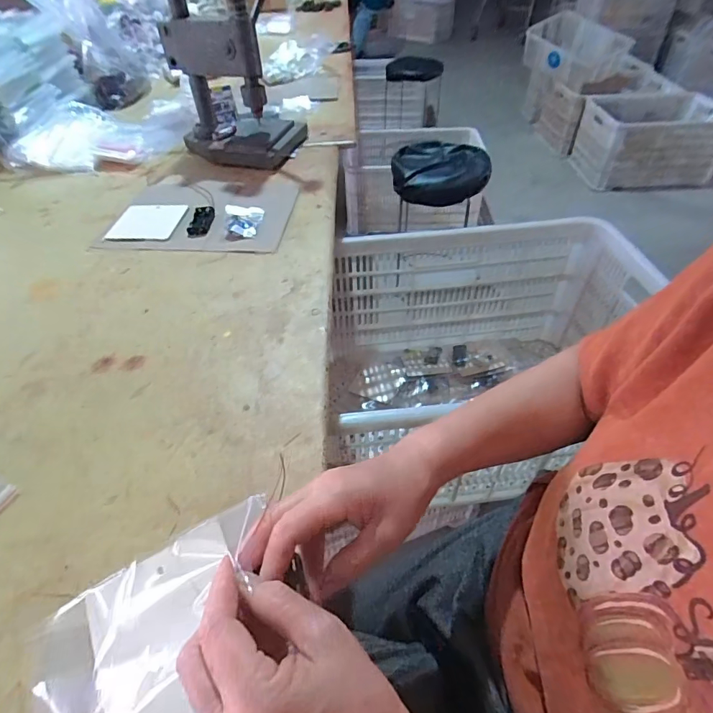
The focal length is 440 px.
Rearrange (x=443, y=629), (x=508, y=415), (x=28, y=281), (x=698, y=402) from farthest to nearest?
(x=28, y=281), (x=443, y=629), (x=508, y=415), (x=698, y=402)

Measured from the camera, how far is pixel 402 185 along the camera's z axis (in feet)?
4.61

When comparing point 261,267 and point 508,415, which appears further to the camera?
point 261,267

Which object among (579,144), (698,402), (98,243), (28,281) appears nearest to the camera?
(698,402)

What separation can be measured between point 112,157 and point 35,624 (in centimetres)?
81.4

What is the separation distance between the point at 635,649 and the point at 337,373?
2.670 feet

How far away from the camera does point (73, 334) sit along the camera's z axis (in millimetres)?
515

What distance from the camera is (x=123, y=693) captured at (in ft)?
0.86

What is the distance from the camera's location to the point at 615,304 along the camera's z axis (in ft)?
2.70

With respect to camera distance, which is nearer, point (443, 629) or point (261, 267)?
point (443, 629)

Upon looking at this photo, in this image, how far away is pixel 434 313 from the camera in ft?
3.16

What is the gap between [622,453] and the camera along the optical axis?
0.29m

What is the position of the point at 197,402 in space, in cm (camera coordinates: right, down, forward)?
(-16.1, 4.7, 44.1)

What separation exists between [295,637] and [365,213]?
1.90m

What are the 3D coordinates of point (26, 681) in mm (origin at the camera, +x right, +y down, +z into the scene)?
(-215, 212, 285)

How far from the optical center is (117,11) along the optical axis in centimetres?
149.5

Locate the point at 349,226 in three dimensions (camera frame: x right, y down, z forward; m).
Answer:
(-0.031, -0.580, 1.954)

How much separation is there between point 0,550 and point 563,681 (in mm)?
426

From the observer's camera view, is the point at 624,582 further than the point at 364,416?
No

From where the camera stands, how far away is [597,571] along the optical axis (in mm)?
279

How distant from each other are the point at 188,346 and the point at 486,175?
1.25 meters

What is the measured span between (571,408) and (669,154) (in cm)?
261.9

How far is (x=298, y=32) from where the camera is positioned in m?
1.76
